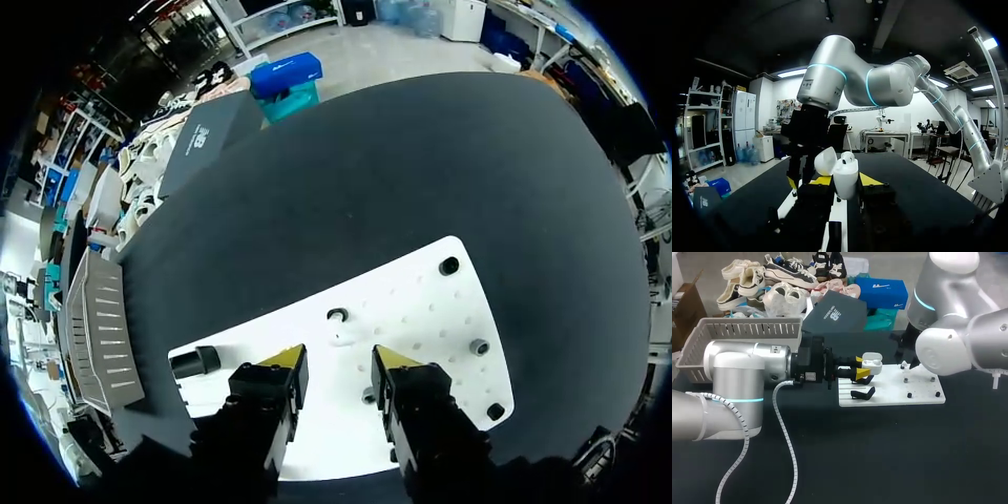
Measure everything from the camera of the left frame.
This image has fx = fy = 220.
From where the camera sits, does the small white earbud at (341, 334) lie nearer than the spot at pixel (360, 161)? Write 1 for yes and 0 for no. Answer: 1
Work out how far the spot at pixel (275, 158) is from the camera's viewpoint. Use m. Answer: 0.192 m.
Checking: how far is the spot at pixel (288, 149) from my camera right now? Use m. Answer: 0.191 m.
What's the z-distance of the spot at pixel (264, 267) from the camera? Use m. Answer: 0.173 m.
